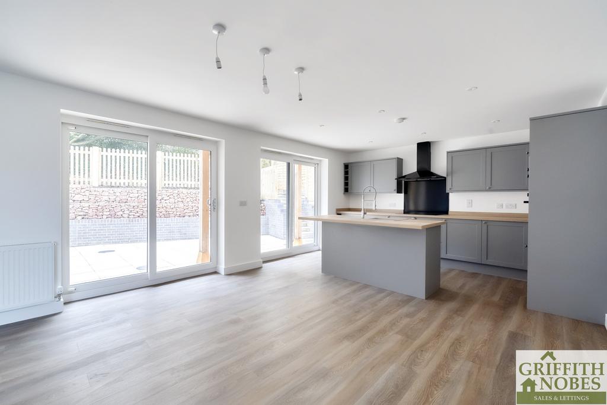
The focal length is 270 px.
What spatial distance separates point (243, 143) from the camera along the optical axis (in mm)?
4641

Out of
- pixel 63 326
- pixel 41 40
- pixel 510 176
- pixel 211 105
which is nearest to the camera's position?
pixel 41 40

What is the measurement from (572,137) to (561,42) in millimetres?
1161

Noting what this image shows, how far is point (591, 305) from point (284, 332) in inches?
119

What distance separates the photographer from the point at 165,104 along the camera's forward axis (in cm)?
346

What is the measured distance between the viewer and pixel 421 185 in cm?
576

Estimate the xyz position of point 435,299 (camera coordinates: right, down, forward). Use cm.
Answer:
(163, 119, 330)

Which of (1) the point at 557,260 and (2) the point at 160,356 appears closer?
(2) the point at 160,356

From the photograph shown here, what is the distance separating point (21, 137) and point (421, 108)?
14.8 ft

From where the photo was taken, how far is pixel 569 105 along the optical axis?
336cm

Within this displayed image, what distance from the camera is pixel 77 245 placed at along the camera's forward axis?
10.6 ft

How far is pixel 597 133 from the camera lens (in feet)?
8.46

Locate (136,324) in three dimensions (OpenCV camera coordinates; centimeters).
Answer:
(-163, 118, 260)

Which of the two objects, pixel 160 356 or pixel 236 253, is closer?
pixel 160 356

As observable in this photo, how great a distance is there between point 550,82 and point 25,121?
534cm

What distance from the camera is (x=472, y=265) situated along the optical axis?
15.3 feet

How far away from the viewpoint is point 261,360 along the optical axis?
2.03 m

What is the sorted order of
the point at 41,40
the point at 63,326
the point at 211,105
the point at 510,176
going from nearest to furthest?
the point at 41,40 < the point at 63,326 < the point at 211,105 < the point at 510,176

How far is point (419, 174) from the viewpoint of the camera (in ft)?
18.0

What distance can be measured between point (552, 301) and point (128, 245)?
16.7 ft

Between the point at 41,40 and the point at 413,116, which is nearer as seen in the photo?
the point at 41,40

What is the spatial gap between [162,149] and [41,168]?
53.9 inches

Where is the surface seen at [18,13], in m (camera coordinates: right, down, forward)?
(-1.88, -1.25, 1.76)
